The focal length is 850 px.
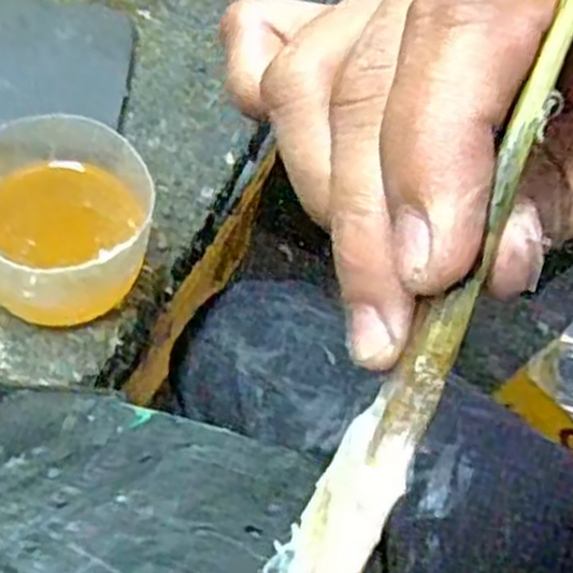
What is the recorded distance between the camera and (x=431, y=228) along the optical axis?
0.137m

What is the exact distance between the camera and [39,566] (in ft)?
0.559

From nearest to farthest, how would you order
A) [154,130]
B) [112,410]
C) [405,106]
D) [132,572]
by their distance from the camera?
[405,106], [132,572], [112,410], [154,130]

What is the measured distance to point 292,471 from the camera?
20.2cm

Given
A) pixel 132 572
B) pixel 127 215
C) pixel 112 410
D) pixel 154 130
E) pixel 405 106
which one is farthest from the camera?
pixel 154 130

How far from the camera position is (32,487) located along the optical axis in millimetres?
197

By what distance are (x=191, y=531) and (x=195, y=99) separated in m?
0.387

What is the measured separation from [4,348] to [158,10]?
0.844 ft

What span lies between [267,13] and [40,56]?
36.9cm

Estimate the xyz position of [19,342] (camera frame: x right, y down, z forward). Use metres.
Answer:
(-0.142, 0.030, 0.448)

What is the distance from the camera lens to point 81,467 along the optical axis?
0.207 metres

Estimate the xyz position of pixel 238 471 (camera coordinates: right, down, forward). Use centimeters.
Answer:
(-1.2, 4.1, 20.2)

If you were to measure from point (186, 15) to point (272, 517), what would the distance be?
1.474ft

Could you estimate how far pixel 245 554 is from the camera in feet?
0.575

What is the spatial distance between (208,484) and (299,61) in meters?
0.094

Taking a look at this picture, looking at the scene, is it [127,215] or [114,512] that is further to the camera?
[127,215]

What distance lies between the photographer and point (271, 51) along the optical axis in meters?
0.198

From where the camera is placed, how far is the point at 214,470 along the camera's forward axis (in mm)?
202

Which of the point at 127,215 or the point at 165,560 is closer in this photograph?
the point at 165,560

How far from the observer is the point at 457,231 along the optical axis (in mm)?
136

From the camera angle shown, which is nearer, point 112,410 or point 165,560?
point 165,560

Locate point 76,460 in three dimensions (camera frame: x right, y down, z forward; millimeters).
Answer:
(-51, 42, 209)
